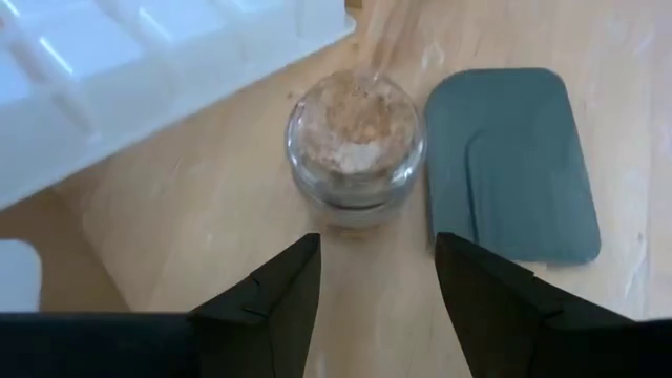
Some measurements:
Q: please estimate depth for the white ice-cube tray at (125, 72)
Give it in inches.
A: Relative to the camera, the white ice-cube tray at (125, 72) sits at a depth of 4.0 in.
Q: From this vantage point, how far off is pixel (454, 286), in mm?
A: The range from the camera to pixel (454, 286) is 88 mm.
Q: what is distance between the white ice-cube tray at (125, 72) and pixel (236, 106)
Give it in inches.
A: The vector from the white ice-cube tray at (125, 72) to pixel (236, 106) has a length of 2.2 in.
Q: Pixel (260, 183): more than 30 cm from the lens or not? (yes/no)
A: no
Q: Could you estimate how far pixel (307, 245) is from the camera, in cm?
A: The camera is separated from pixel (307, 245) by 9.4 cm.
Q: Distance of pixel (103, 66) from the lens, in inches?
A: Pixel (103, 66) appears at a camera distance of 3.8 in.
